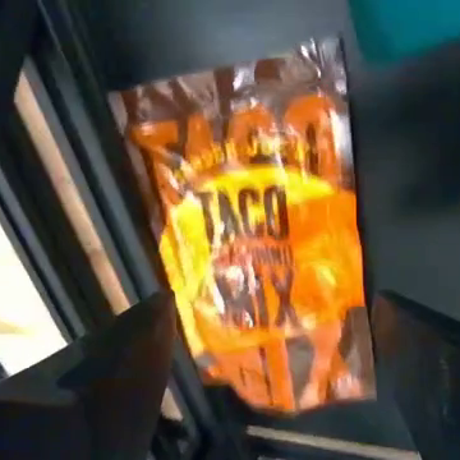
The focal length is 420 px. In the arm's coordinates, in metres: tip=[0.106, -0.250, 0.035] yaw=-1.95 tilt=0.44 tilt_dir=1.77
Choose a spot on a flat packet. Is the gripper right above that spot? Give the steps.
Flat packet: pixel (253, 249)
Where the gripper would land: (314, 221)
Gap right in the picture ≈ -0.022 m
Gap up in the picture ≈ -0.016 m
Picture right, in the arm's axes = (cos(yaw), sin(yaw)) = (cos(-1.95), sin(-1.95)) = (-0.370, -0.929)
Picture up, in the arm's axes = (-sin(yaw), cos(yaw)) = (0.929, -0.370)
Move = gap right * picture right + gap up * picture up = -0.022 * (-0.370, -0.929) + (-0.016) * (0.929, -0.370) = (-0.007, 0.026) m
New position = tip + move = (0.106, -0.250) + (-0.007, 0.026) = (0.099, -0.224) m
Distance to move = sqrt((-0.007)^2 + 0.026^2) = 0.027 m
Lined up (within 0.02 m)? 0.027 >= 0.02, so no
